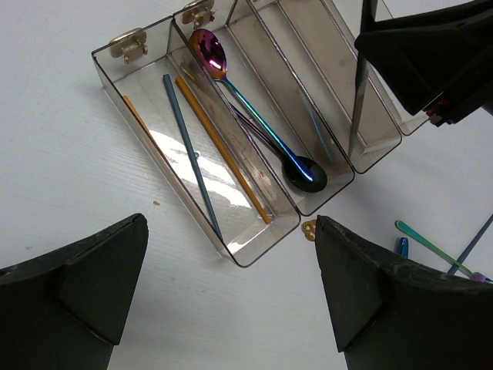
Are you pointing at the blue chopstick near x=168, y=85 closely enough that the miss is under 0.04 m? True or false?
false
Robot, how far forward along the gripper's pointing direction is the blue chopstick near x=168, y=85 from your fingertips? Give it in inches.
8.1 in from the fingertips.
